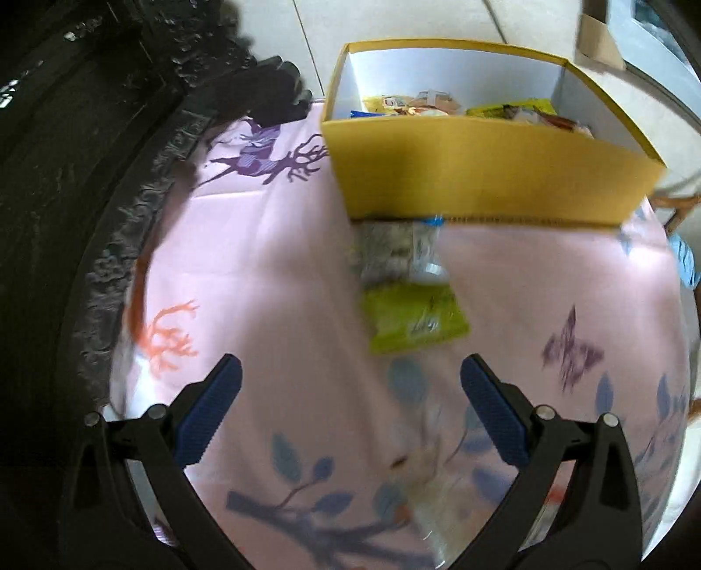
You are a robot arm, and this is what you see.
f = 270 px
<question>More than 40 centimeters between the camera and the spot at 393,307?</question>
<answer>no</answer>
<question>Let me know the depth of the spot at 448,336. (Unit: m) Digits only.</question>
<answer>0.198</answer>
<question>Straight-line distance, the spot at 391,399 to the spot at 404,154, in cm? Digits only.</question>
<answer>18.0</answer>
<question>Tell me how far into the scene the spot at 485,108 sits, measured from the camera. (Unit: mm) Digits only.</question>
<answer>282</answer>
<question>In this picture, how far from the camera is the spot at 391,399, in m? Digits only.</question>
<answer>0.189</answer>
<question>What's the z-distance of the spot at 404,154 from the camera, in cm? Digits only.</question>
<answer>17.3</answer>
